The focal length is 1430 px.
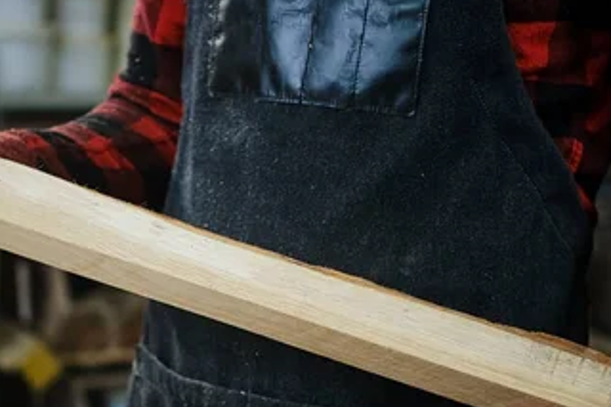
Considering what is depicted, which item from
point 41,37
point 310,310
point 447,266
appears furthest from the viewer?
point 41,37

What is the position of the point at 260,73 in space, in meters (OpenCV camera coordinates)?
(-0.04, -0.12, 1.30)

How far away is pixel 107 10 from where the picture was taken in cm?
389

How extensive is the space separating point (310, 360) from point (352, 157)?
0.60ft

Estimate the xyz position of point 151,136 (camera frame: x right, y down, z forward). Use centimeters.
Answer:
(-16, -7, 153)

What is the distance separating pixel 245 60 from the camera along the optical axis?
1.31m

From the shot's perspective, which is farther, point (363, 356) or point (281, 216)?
point (281, 216)

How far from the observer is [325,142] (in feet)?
4.16

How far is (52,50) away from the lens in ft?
12.4

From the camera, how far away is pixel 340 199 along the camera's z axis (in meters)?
1.26

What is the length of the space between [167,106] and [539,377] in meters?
0.64

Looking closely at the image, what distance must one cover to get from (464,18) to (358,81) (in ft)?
0.35

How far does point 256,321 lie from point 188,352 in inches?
10.7

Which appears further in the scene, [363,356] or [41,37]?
[41,37]

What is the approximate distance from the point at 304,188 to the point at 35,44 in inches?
102

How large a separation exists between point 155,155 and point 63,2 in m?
2.36

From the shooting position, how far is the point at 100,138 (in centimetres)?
149

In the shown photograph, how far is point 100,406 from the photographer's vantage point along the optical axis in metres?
3.91

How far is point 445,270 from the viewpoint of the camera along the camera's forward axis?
124 centimetres

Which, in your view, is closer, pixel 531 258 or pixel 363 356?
pixel 363 356

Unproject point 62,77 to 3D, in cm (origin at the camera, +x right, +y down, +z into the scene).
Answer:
(-65, -34, 378)

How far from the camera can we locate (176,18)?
1.50 metres

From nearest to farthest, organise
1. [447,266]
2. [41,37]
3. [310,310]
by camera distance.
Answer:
[310,310], [447,266], [41,37]
